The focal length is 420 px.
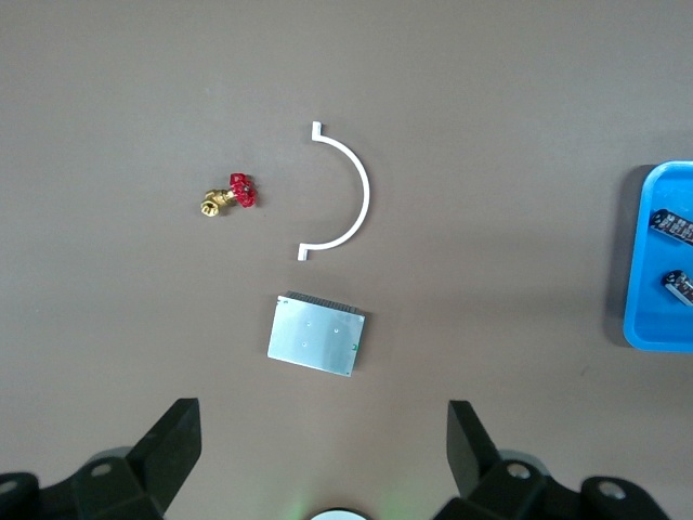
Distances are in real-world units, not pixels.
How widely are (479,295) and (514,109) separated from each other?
0.27 metres

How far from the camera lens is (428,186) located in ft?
1.98

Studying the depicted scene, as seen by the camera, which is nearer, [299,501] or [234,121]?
[234,121]

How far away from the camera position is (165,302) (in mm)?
669

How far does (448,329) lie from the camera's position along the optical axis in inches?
25.11

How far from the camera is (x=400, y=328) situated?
64.4cm

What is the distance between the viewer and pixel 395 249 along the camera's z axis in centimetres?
62.3

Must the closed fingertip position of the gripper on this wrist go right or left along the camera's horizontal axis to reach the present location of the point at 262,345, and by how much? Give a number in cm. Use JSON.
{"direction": "left", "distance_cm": 12.9}

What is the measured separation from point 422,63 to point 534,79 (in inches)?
6.00

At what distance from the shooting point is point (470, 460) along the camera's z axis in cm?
12.0

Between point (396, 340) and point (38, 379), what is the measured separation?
61.5 centimetres

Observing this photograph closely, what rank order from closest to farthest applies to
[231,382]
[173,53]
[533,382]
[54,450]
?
[173,53] < [533,382] < [231,382] < [54,450]

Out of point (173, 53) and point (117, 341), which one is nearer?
point (173, 53)

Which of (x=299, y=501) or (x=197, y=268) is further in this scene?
(x=299, y=501)

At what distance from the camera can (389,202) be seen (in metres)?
0.61

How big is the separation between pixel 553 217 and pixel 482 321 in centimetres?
18.2

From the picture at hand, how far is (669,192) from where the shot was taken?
1.881ft

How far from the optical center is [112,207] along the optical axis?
64.8cm

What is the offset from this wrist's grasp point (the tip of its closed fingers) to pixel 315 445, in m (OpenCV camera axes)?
(-0.046, 0.237, 0.528)

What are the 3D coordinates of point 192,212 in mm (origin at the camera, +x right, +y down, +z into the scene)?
(-241, -79, 639)

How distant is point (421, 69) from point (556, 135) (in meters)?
0.21

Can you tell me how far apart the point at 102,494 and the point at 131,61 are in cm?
67.0

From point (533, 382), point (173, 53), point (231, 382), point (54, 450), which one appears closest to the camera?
point (173, 53)

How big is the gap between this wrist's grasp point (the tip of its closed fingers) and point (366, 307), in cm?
47.9

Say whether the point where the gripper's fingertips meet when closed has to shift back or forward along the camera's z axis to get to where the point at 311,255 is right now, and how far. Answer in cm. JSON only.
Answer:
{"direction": "forward", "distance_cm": 47.1}

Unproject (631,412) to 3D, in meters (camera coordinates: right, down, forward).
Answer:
(0.432, 0.226, 0.638)

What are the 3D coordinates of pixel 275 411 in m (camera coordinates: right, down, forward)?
(-0.122, 0.240, 0.687)
